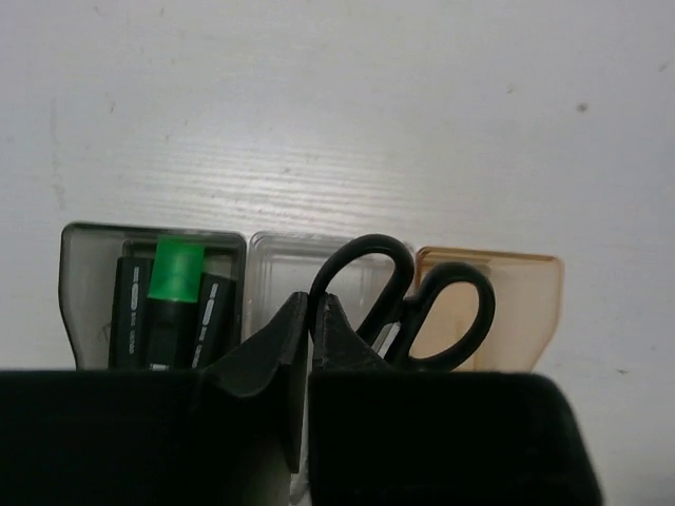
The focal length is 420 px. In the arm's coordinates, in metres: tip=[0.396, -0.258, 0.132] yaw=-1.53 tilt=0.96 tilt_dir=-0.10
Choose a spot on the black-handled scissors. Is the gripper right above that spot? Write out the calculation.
Black-handled scissors: pixel (364, 245)
Going straight down, the gripper lands at: (286, 294)
Offset right in the image ≈ 0.014 m
Offset up in the image ≈ 0.020 m
Image right, in the arm's axes = (cos(yaw), sin(yaw)) = (cos(-1.53), sin(-1.53)) = (0.041, -0.999)
Image up, in the arm's axes = (-sin(yaw), cos(yaw)) = (0.999, 0.041)
Move = offset right × image right + offset up × image up = 0.014 × (0.041, -0.999) + 0.020 × (0.999, 0.041) = (0.021, -0.013) m
New position = tip + move = (0.396, -0.258) + (0.021, -0.013) = (0.417, -0.271) m
Distance to move = √(0.021² + (-0.013)²) = 0.025 m
Lined up (within 0.02 m)? 0.025 ≥ 0.02, so no
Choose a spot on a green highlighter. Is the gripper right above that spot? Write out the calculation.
Green highlighter: pixel (176, 272)
Going straight down, the gripper lands at: (286, 294)
Offset right in the image ≈ -0.062 m
Offset up in the image ≈ 0.013 m
Image right, in the arm's axes = (cos(yaw), sin(yaw)) = (cos(-1.53), sin(-1.53)) = (0.041, -0.999)
Image up, in the arm's axes = (-sin(yaw), cos(yaw)) = (0.999, 0.041)
Move = offset right × image right + offset up × image up = -0.062 × (0.041, -0.999) + 0.013 × (0.999, 0.041) = (0.010, 0.062) m
New position = tip + move = (0.396, -0.258) + (0.010, 0.062) = (0.406, -0.196) m
Distance to move = √(0.010² + 0.062²) = 0.063 m
Lined up (within 0.02 m)? 0.063 ≥ 0.02, so no
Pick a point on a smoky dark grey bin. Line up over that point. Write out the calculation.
Smoky dark grey bin: pixel (73, 285)
Going straight down, the gripper lands at: (286, 294)
Offset right in the image ≈ -0.102 m
Offset up in the image ≈ 0.006 m
Image right, in the arm's axes = (cos(yaw), sin(yaw)) = (cos(-1.53), sin(-1.53)) = (0.041, -0.999)
Image up, in the arm's axes = (-sin(yaw), cos(yaw)) = (0.999, 0.041)
Move = offset right × image right + offset up × image up = -0.102 × (0.041, -0.999) + 0.006 × (0.999, 0.041) = (0.002, 0.102) m
New position = tip + move = (0.396, -0.258) + (0.002, 0.102) = (0.398, -0.156) m
Distance to move = √(0.002² + 0.102²) = 0.102 m
Already lined up (within 0.02 m)? 0.102 ≥ 0.02, so no
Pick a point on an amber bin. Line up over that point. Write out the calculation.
Amber bin: pixel (527, 296)
Going straight down, the gripper lands at: (286, 294)
Offset right in the image ≈ 0.163 m
Offset up in the image ≈ -0.002 m
Image right, in the arm's axes = (cos(yaw), sin(yaw)) = (cos(-1.53), sin(-1.53)) = (0.041, -0.999)
Image up, in the arm's axes = (-sin(yaw), cos(yaw)) = (0.999, 0.041)
Move = offset right × image right + offset up × image up = 0.163 × (0.041, -0.999) + (-0.002) × (0.999, 0.041) = (0.005, -0.163) m
New position = tip + move = (0.396, -0.258) + (0.005, -0.163) = (0.401, -0.421) m
Distance to move = √(0.005² + (-0.163)²) = 0.163 m
Already lined up (within 0.02 m)? 0.163 ≥ 0.02, so no
